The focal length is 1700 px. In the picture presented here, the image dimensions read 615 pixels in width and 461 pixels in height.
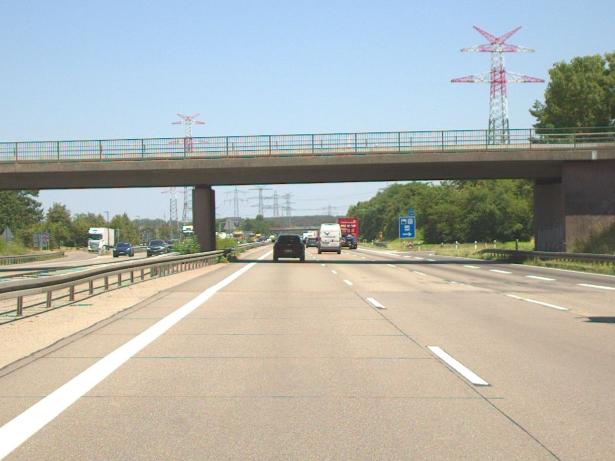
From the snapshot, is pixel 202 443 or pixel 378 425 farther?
pixel 378 425

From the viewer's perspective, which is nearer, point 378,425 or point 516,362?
point 378,425

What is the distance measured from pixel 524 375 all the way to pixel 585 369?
1.22 metres

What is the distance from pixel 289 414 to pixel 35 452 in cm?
312

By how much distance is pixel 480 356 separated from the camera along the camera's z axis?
849 inches

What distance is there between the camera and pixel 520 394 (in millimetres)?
16385

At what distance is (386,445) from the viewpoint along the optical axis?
12.3 meters

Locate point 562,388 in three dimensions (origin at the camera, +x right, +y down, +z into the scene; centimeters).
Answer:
(255, 158, 1708)

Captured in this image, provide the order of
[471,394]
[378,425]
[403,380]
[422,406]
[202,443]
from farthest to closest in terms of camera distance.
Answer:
[403,380] > [471,394] > [422,406] > [378,425] > [202,443]

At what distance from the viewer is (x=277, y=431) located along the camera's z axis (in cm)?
1324

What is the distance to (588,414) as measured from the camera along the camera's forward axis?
14.6 m

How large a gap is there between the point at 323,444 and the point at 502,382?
554 cm

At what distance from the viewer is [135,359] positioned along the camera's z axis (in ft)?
67.8

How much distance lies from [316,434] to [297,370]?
6207 millimetres

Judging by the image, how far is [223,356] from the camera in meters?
20.8

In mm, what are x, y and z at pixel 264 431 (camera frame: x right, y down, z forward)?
(-334, 1551, 13217)

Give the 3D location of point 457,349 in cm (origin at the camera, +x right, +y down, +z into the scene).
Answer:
(198, 157, 2252)

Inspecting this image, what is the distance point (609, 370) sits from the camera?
1934cm

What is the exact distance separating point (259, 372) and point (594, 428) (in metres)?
5.90

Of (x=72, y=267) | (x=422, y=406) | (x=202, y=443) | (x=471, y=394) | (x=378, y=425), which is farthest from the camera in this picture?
(x=72, y=267)

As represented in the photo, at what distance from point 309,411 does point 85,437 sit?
246cm

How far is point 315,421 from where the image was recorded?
13.9 meters

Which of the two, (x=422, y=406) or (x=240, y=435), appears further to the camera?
(x=422, y=406)
